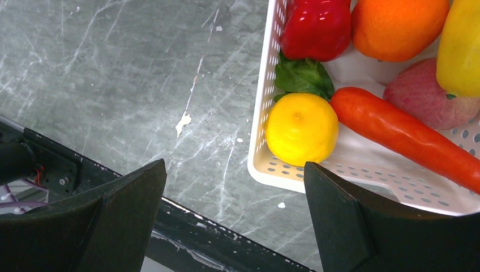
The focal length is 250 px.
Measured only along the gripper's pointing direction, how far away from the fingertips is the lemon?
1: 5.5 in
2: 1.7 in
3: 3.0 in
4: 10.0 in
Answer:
3
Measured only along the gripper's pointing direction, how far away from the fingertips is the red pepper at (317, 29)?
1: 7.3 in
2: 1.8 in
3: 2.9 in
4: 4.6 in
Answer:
4
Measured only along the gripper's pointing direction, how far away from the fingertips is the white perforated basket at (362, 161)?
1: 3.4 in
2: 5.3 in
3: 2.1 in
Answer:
1
